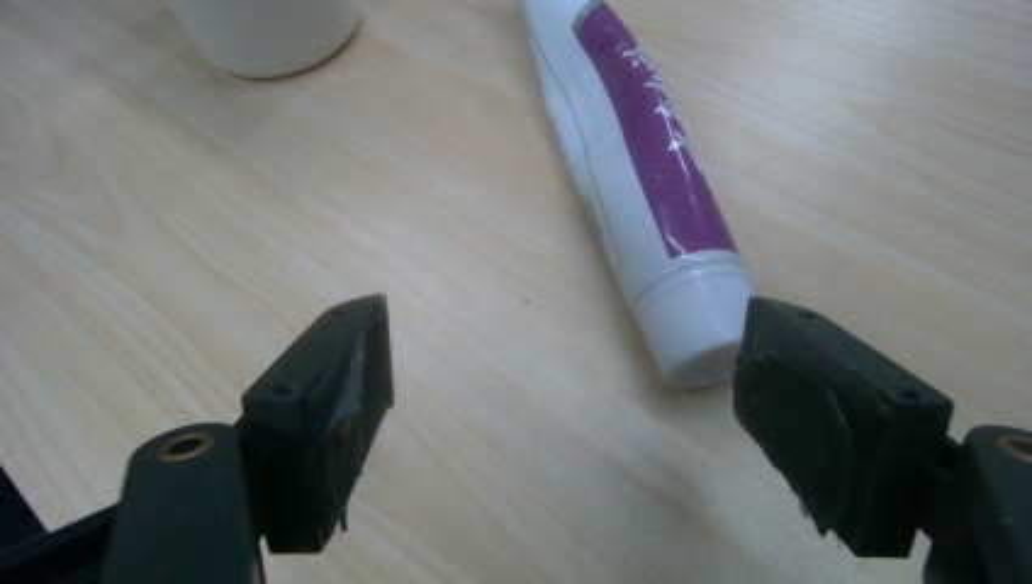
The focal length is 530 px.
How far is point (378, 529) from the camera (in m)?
0.123
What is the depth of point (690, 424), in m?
0.130
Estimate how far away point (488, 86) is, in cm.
20.6
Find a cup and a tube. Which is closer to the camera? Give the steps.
Cup: at (264, 40), depth ≈ 20.3 cm
Tube: at (638, 181), depth ≈ 13.4 cm
Comparison: 13.4 < 20.3
Closer: tube
